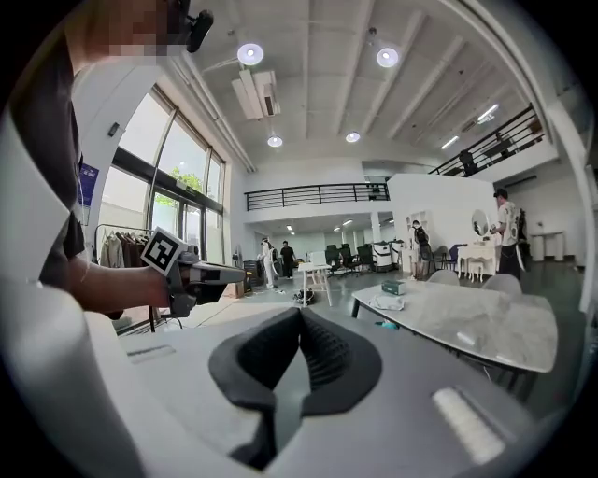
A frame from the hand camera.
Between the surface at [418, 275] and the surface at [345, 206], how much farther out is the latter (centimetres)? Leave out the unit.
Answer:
245
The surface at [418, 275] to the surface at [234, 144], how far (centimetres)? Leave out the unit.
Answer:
741
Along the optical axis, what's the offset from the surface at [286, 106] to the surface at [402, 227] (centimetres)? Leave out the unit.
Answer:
94
